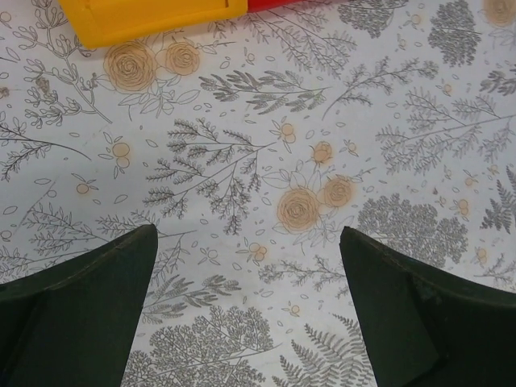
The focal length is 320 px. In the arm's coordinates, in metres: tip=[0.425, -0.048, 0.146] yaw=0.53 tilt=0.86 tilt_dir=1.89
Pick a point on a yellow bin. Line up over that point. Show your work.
Yellow bin: at (101, 22)
Going straight down, the gripper lands at: (217, 212)
Gap right in the picture ≈ -0.086 m
Gap up in the picture ≈ 0.138 m
Picture right, in the arm's axes = (cos(yaw), sin(yaw)) = (cos(0.53), sin(0.53)) = (0.863, 0.506)
Picture up, in the arm's axes = (-sin(yaw), cos(yaw)) = (-0.506, 0.863)
Move = gap right * picture right + gap up * picture up = -0.086 * (0.863, 0.506) + 0.138 * (-0.506, 0.863) = (-0.144, 0.076) m
Goal = tip + move = (0.425, -0.048) + (-0.144, 0.076) = (0.281, 0.028) m
Distance to move = sqrt((-0.144)^2 + 0.076^2) = 0.163 m
Lined up before the move (within 0.02 m)? 0.163 >= 0.02, so no
